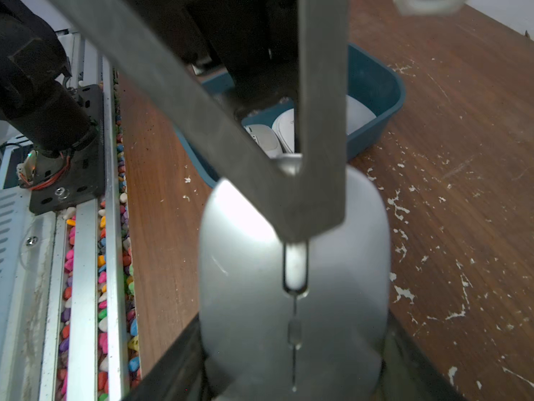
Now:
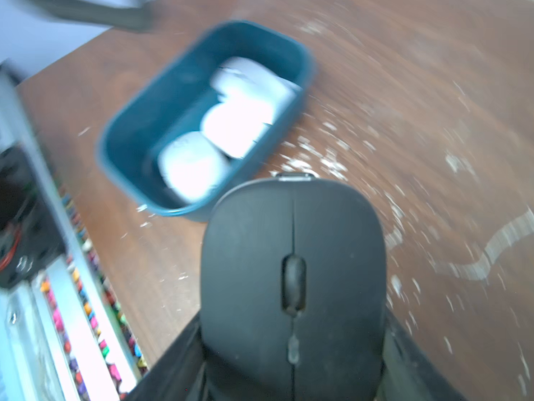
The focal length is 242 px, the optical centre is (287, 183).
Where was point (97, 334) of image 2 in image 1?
[100, 292]
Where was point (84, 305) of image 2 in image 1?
[99, 256]
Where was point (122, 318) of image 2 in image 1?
[130, 285]
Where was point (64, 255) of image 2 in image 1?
[99, 197]
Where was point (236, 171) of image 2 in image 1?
hidden
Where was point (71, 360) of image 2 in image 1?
[65, 309]
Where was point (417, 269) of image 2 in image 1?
[483, 367]
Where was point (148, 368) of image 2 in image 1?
[139, 352]
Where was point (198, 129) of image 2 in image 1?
[270, 125]
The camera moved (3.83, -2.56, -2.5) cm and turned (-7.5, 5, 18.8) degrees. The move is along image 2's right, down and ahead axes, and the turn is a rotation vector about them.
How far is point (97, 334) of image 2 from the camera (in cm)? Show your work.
Match in image 1: (100, 292)
Lens distortion: small, but non-square pixels can throw off triangulation
Depth by eye ~ 25.0 cm
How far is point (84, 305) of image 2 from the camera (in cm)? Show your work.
Match in image 1: (99, 256)
Lens distortion: small, but non-square pixels can throw off triangulation
Depth by eye ~ 26.1 cm
